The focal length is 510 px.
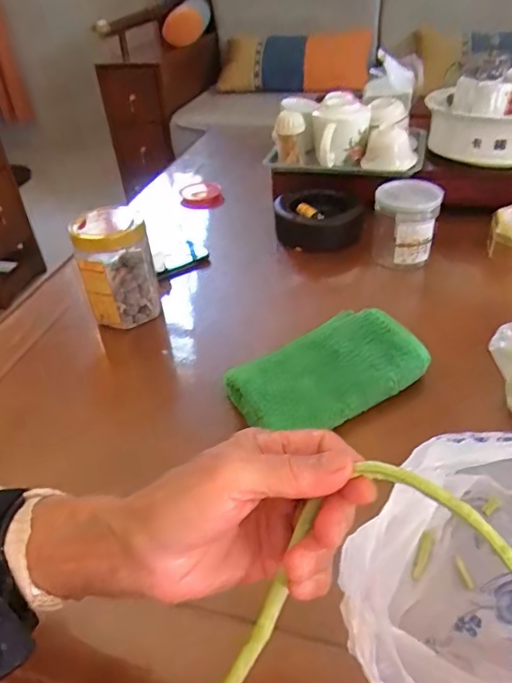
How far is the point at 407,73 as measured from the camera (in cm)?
108.3

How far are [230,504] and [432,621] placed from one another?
21.2 centimetres

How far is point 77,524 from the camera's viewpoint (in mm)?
253

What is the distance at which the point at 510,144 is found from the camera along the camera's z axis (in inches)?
29.29

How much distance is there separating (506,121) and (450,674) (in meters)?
0.723

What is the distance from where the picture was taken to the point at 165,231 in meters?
1.059

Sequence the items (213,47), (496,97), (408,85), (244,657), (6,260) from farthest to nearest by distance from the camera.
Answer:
(213,47) > (6,260) > (408,85) > (496,97) > (244,657)

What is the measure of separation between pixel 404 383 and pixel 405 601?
0.681 ft

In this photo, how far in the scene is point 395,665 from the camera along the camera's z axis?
0.298 meters

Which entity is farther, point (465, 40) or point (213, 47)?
point (213, 47)

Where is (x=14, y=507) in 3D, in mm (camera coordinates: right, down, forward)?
(-131, 90, 276)

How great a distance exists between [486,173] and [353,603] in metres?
0.773

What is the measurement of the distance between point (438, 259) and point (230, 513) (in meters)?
0.730

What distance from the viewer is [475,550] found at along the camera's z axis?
0.380m

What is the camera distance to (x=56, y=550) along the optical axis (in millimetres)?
255

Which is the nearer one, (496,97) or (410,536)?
(410,536)

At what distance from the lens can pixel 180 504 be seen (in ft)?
0.744

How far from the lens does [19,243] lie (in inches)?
66.36

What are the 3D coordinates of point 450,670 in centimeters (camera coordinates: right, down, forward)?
(11.9, 20.2, 31.2)

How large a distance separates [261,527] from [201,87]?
2265 millimetres

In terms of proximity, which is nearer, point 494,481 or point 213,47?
point 494,481

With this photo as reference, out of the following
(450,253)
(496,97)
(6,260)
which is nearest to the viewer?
(496,97)

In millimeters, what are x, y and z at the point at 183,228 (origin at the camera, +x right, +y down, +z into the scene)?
(-150, -233, 1053)
